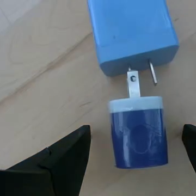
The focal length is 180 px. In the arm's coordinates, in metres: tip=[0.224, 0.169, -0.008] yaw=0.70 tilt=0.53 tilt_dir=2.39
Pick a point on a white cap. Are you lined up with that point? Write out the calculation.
White cap: pixel (136, 104)
Going straight down, the gripper lands at: (136, 130)
Error right in the picture ≈ 0.000 m
Error up in the picture ≈ 0.012 m
Picture right, in the arm's axes = (cos(yaw), sin(yaw)) = (cos(0.70), sin(0.70)) = (0.765, 0.644)
Picture up, in the arm's axes = (-sin(yaw), cos(yaw)) = (-0.644, 0.765)
Move = error right · picture right + error up · picture up = 0.000 · (0.765, 0.644) + 0.012 · (-0.644, 0.765) = (-0.008, 0.009) m
New position = tip + move = (0.224, 0.169) + (-0.008, 0.009) = (0.216, 0.178) m
Length of the move = √((-0.008)² + 0.009²) = 0.012 m
Lined up (within 0.02 m)? 0.012 < 0.02, so yes
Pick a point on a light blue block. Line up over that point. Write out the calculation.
Light blue block: pixel (132, 33)
Going straight down, the gripper lands at: (136, 130)
Error right in the picture ≈ -0.001 m
Error up in the picture ≈ 0.052 m
Picture right, in the arm's axes = (cos(yaw), sin(yaw)) = (cos(0.70), sin(0.70)) = (0.765, 0.644)
Picture up, in the arm's axes = (-sin(yaw), cos(yaw)) = (-0.644, 0.765)
Move = error right · picture right + error up · picture up = -0.001 · (0.765, 0.644) + 0.052 · (-0.644, 0.765) = (-0.034, 0.039) m
New position = tip + move = (0.224, 0.169) + (-0.034, 0.039) = (0.190, 0.208) m
Length of the move = √((-0.034)² + 0.039²) = 0.052 m
Lined up already (within 0.02 m)? 0.052 ≥ 0.02, so no
